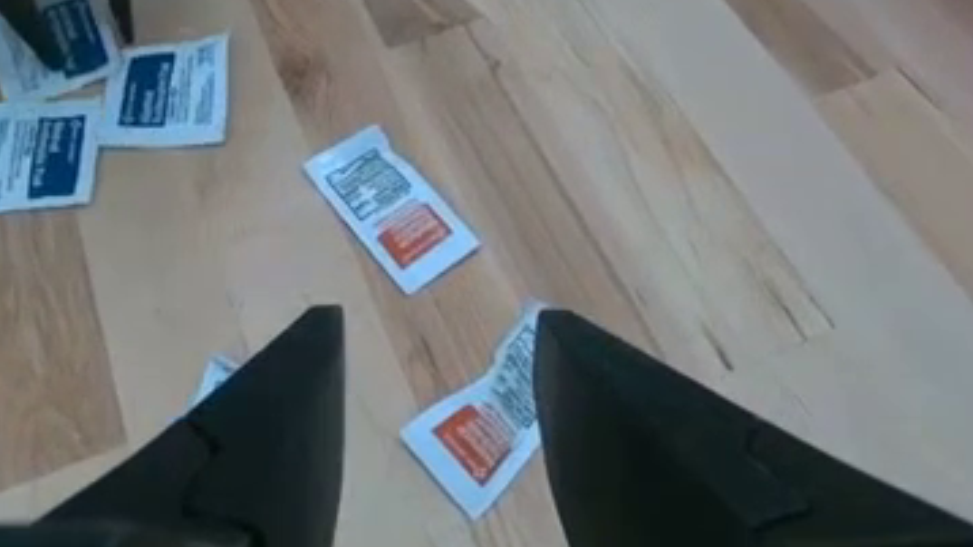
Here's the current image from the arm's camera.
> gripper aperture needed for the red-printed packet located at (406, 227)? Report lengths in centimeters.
roughly 3.0 cm
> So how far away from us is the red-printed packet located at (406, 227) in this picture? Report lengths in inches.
11.9 in.
